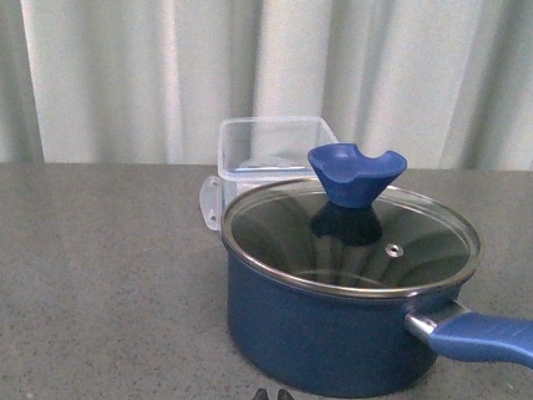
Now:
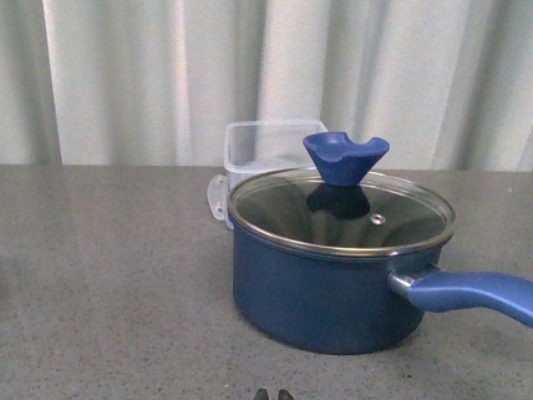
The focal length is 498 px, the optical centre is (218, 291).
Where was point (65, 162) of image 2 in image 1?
[47, 160]
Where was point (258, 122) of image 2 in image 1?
[254, 119]
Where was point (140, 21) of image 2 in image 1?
[125, 8]
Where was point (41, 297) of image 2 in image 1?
[15, 324]
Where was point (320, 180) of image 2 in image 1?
[325, 196]
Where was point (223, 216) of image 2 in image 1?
[217, 225]
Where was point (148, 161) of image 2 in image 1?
[137, 158]
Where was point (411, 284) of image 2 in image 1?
[433, 329]
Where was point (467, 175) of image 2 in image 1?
[477, 175]
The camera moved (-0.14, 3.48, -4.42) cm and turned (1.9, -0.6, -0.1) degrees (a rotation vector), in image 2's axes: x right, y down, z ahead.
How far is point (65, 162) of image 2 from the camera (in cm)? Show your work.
In image 1: (47, 160)
Lens distortion: small
Without the rotation = (47, 160) rotated by (-1.9, 0.6, 0.1) degrees = (54, 178)
Disparity in y = 178 - 162 = 16 px
Pixels from centre = 178 - 291 = -113 px
Depth = (focal length * move down - pixels from centre * move ahead) / disparity = (498 * 3.48 - (-113) * (-4.42)) / 16 = (1733.04 - 499.46) / 16 = 1233.58 / 16 = 77.1 cm
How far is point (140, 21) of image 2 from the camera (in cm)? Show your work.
In image 1: (125, 8)
Lens distortion: small
Without the rotation = (125, 8) rotated by (-1.9, 0.6, 0.1) degrees = (132, 30)
Disparity in y = 30 - 21 = 9 px, too small to triangulate
Estimated depth ≈ 68.0 cm
